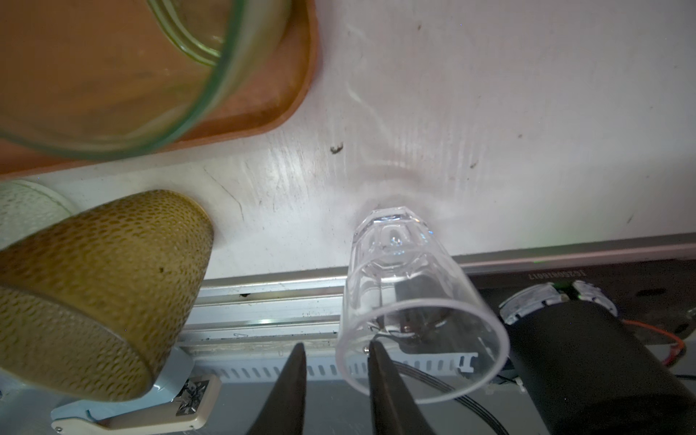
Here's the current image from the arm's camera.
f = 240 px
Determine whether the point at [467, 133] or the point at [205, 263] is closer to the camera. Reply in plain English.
Between the point at [467, 133] and the point at [205, 263], the lens is nearest to the point at [467, 133].
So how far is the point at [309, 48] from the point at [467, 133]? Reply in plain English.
A straight line from the point at [309, 48] to the point at [467, 133] would be 0.081 m long.
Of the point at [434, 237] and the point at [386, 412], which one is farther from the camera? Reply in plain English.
Looking at the point at [386, 412] and the point at [434, 237], the one further back is the point at [434, 237].
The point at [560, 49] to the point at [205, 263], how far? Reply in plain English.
The distance of the point at [560, 49] from the point at [205, 263] is about 0.191 m.
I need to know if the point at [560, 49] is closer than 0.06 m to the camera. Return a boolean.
False
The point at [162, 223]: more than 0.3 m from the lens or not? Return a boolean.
False
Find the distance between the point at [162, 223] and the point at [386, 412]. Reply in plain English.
distance from the point at [162, 223] to the point at [386, 412] is roughly 0.120 m
